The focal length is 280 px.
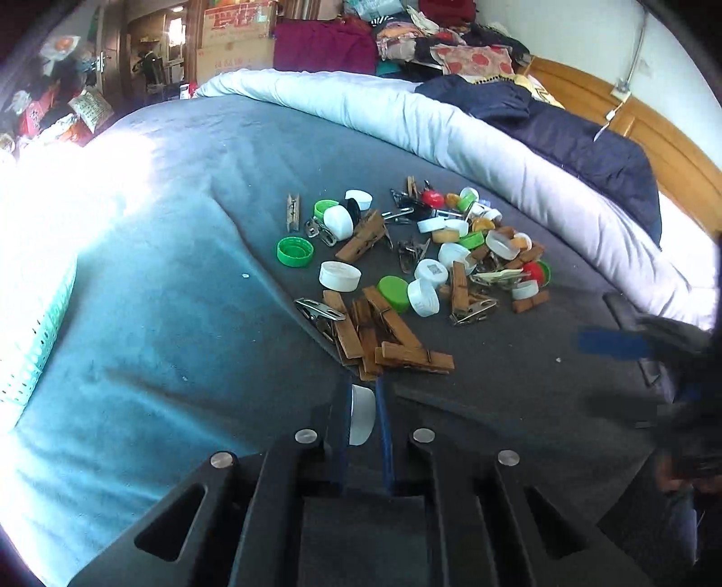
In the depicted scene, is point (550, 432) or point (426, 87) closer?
point (550, 432)

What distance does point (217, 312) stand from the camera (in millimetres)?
170

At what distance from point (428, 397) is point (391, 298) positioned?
0.076 meters

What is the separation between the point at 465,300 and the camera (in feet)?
0.668

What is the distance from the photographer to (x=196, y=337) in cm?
15.5

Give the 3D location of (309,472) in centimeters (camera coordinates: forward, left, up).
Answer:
(6.6, 1.4, -4.5)

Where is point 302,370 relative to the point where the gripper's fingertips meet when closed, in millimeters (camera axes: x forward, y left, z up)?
(29, 35, -1)

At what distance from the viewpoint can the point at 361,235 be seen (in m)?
0.234

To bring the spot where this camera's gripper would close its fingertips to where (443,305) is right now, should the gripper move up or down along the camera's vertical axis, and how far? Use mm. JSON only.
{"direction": "up", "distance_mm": 38}

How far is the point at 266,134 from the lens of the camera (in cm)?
41.9

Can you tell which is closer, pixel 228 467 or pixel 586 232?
pixel 228 467

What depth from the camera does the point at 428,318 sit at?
20.9cm

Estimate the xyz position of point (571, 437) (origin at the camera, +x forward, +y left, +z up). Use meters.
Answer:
(0.160, -0.174, -0.105)

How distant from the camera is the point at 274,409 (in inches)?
5.47

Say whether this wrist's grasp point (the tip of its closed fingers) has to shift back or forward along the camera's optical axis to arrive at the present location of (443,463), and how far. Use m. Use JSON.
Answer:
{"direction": "back", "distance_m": 0.065}

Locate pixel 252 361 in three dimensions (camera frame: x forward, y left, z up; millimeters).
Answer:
(155, 65, -31)

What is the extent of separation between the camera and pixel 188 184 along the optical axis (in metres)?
0.276

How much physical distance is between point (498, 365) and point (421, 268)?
0.340 ft

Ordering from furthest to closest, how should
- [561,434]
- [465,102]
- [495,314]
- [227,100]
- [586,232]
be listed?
[227,100]
[465,102]
[586,232]
[495,314]
[561,434]

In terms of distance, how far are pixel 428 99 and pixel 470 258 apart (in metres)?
0.403

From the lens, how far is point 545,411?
17.2 cm

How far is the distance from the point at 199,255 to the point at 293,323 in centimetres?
10.7

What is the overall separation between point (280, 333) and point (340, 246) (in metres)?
0.103

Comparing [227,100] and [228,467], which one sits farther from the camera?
[227,100]

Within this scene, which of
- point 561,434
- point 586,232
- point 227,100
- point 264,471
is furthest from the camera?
point 227,100

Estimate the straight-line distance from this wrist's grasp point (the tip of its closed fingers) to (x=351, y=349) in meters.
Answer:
0.037

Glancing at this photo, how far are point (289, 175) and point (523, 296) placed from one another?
307 mm
